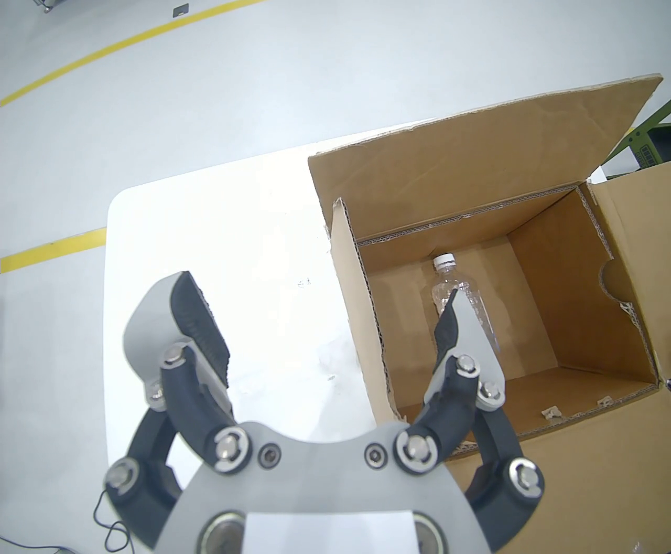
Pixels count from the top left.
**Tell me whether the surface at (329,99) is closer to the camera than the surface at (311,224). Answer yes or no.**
No

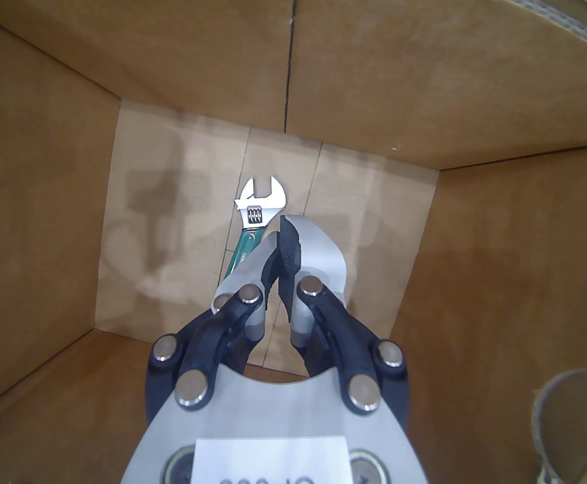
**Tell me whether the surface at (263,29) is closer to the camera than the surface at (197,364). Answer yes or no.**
No

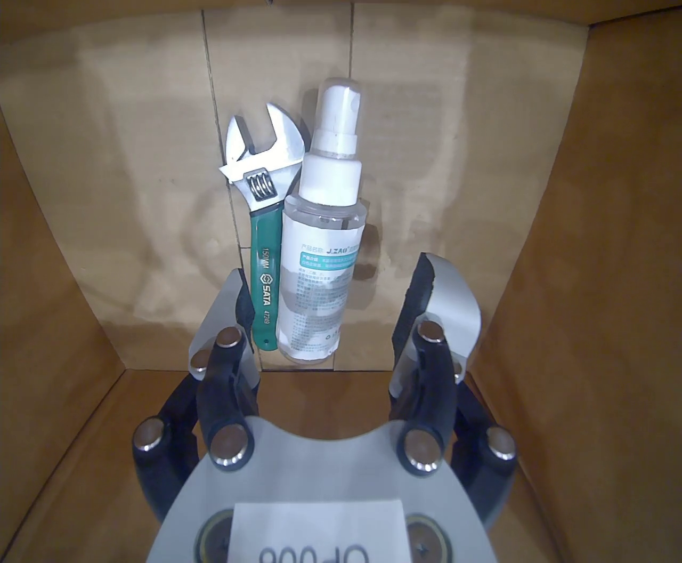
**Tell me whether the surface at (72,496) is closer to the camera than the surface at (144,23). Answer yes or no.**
No

